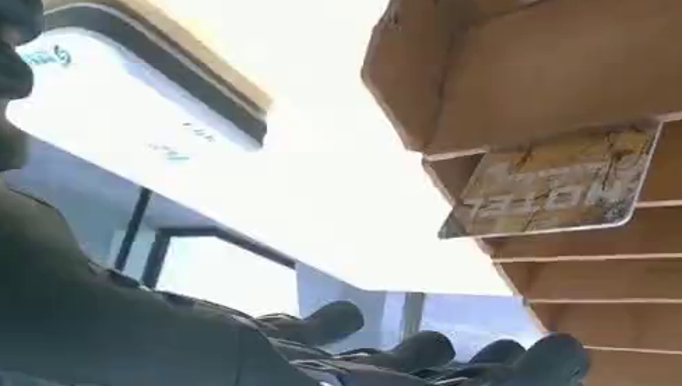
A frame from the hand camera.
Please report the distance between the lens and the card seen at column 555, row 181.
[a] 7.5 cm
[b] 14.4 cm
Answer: [b]
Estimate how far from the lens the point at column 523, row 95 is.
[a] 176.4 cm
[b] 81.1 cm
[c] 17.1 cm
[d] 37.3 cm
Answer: [c]
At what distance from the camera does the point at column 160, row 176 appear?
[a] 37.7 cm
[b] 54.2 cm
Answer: [b]
